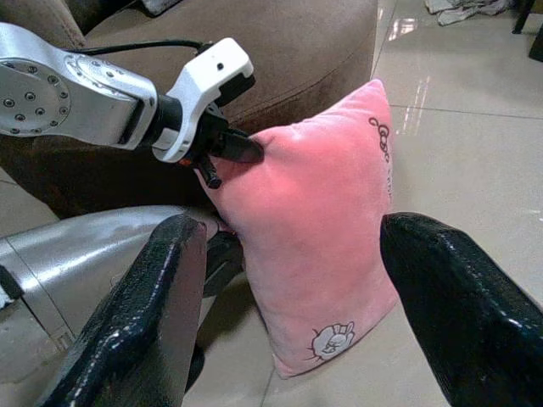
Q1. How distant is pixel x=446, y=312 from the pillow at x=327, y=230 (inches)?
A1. Just about 13.4 inches.

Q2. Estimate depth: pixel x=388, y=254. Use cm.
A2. 9.5 centimeters or so.

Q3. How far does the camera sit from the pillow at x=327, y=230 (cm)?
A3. Estimated at 41.1 centimeters.

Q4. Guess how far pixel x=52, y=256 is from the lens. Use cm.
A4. Estimated at 26.8 centimeters.

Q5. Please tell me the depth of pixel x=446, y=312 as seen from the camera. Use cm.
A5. 7.1 centimeters.

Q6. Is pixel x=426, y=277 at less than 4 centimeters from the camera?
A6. Nope

